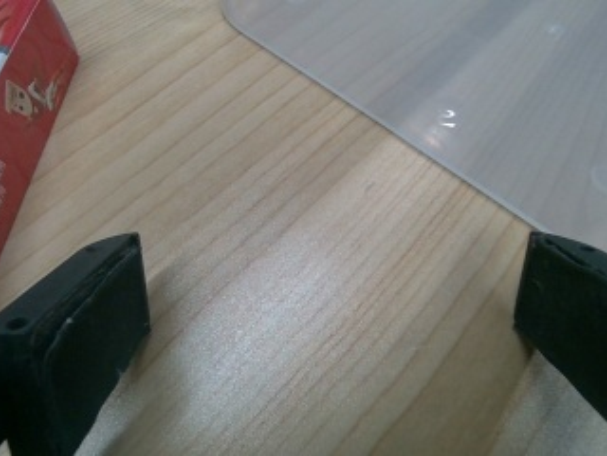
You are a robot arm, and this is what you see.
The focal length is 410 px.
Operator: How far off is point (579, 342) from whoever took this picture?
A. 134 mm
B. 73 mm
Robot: B
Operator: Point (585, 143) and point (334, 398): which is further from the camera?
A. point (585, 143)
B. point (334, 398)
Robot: A
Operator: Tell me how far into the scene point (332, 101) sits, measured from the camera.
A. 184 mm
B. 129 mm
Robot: B
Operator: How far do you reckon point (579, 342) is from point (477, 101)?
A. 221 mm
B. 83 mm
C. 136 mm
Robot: B
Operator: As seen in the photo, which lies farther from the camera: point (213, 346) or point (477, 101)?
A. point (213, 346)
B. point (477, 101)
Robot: B
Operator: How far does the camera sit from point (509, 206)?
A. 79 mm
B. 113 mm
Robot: B
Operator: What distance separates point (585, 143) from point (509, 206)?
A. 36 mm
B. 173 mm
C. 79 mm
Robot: A
